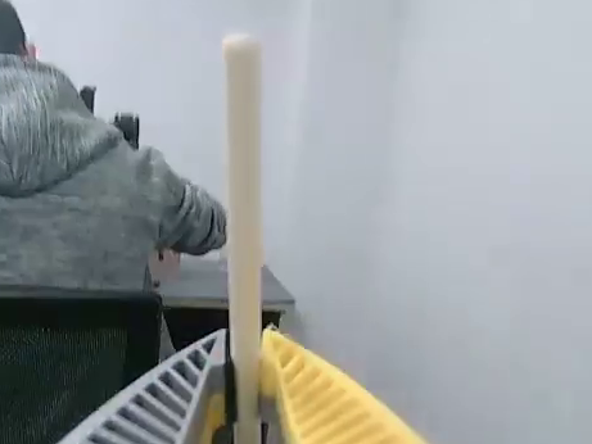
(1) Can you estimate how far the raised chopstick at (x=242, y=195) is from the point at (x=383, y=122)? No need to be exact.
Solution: As the crow flies, the point at (x=383, y=122) to the raised chopstick at (x=242, y=195) is 57 inches.
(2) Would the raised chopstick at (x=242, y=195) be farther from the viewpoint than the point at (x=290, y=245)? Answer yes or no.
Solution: No
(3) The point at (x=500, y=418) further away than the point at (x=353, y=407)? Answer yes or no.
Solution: Yes
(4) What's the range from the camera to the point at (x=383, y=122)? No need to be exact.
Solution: The picture puts the point at (x=383, y=122) at a depth of 59 inches.
